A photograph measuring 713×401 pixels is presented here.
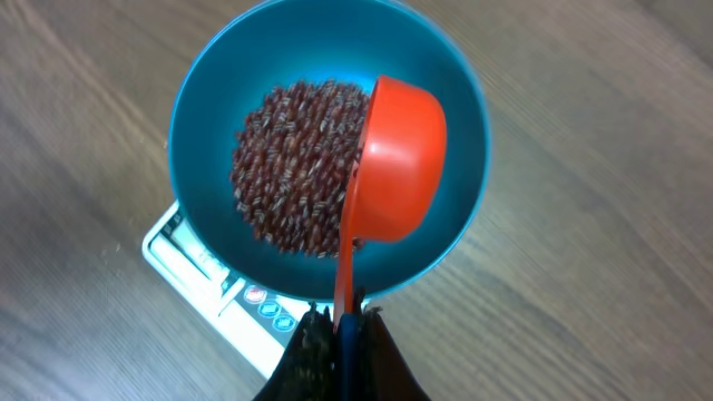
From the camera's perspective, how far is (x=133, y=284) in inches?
10.87

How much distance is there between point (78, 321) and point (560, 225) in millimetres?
383

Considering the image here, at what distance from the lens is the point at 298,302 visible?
0.841ft

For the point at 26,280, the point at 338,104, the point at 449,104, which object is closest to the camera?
the point at 449,104

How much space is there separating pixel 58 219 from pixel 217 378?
176 mm

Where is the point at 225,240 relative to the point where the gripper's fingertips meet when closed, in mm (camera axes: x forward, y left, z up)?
(106, 71, 12)

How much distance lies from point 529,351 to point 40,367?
370 millimetres

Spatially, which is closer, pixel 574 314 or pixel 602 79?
pixel 574 314

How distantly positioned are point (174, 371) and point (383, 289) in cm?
19.3

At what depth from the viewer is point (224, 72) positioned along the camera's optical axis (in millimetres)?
210

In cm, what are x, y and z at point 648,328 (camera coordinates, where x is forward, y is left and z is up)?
(28.0, -23.2, -10.1)

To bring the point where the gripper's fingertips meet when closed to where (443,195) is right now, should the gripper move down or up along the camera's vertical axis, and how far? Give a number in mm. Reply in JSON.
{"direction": "up", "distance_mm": 37}

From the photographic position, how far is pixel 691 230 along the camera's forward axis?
0.29 meters

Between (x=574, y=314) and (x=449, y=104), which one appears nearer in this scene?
(x=449, y=104)

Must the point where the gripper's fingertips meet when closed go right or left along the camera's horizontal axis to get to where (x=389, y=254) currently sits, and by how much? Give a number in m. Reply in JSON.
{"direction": "right", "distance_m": 0.023}

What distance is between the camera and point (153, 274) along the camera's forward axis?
0.28 meters

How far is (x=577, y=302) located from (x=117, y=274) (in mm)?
359

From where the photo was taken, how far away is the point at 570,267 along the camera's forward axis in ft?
0.93

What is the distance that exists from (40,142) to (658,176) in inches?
19.84

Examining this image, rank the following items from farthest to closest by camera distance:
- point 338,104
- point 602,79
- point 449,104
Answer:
point 602,79
point 338,104
point 449,104

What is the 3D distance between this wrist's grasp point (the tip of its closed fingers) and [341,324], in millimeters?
15

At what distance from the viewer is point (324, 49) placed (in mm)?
236

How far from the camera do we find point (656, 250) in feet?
0.94

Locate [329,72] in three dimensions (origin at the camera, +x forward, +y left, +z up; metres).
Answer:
(0.249, 0.017, 0.087)

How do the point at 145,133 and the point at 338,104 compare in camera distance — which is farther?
the point at 145,133

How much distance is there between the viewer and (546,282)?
0.28 meters

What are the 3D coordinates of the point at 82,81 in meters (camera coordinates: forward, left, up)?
(0.294, 0.222, 0.096)
